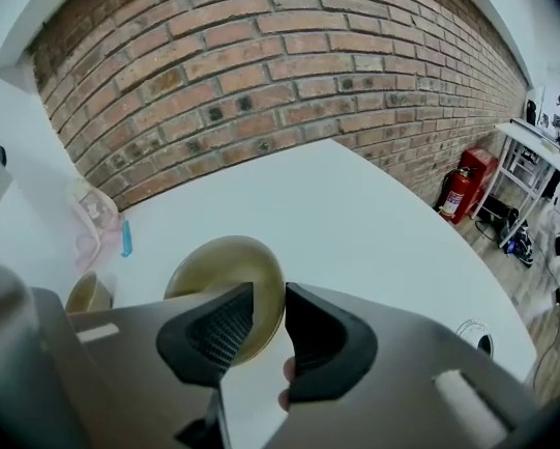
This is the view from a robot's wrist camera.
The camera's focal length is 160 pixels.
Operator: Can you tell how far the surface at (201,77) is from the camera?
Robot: 24.0cm
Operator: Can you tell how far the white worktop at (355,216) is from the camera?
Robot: 22.5cm
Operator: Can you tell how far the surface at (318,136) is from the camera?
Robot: 41.4cm
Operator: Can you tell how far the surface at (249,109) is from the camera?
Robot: 32.3cm
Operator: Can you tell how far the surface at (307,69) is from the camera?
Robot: 28.0cm
